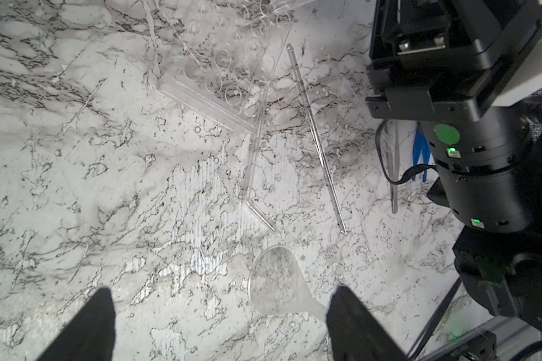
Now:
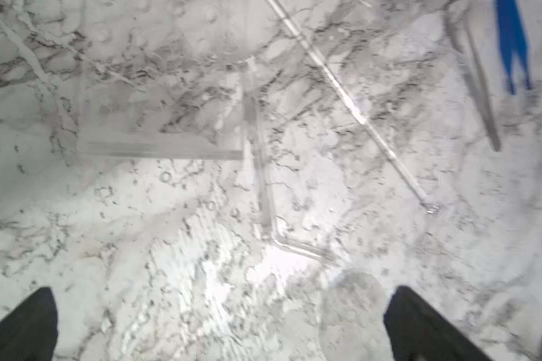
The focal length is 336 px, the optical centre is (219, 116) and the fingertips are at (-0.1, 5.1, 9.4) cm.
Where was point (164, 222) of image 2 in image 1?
[186, 156]
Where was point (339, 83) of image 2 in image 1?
[313, 122]
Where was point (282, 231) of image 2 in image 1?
[251, 198]
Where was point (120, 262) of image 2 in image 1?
[154, 168]
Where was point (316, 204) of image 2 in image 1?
[276, 191]
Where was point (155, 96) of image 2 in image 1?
[208, 78]
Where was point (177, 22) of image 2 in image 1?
[235, 41]
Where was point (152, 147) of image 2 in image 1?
[200, 105]
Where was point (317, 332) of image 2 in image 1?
[250, 276]
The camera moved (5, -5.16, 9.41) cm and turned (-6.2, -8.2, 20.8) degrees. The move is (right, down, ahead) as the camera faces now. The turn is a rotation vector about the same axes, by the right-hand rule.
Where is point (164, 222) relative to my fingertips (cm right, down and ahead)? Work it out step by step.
Match in image 1: (186, 156)
Lens distortion: small
With the camera's turn undone = (186, 156) rotated by (6.2, 8.2, -20.8) degrees = (243, 121)
Disparity in y = 121 - 222 = -101 px
Pixels from centre = 121 - 116 = 5 px
Depth = (focal length · move down - pixels from centre · move ahead) / disparity = (336 · (-5.16) - 5 · 9.41) / (-101) = (-1733.76 - 47.05) / (-101) = -1780.81 / (-101) = 17.6 cm
Right of the camera ≈ -2.9 cm
Down from the camera ≈ 5.2 cm
From the fingertips = (right, down, depth) - fingertips = (-2.9, 5.2, 17.6) - (-0.1, 5.1, 9.4) = (-2.8, 0.1, 8.2) cm
Between the fingers? no
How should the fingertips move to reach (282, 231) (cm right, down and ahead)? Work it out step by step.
Match in image 1: (251, 198)
Lens distortion: small
With the camera's turn undone = (251, 198) rotated by (6.2, 8.2, -20.8) degrees = (320, 137)
Disparity in y = 137 - 231 = -94 px
Pixels from centre = 137 - 116 = 21 px
Depth = (focal length · move down - pixels from centre · move ahead) / disparity = (336 · (-5.16) - 21 · 9.41) / (-94) = (-1733.76 - 197.61) / (-94) = -1931.37 / (-94) = 20.5 cm
Right of the camera ≈ 3.8 cm
Down from the camera ≈ 6.6 cm
From the fingertips = (right, down, depth) - fingertips = (3.8, 6.6, 20.5) - (-0.1, 5.1, 9.4) = (3.9, 1.5, 11.1) cm
Between the fingers? no
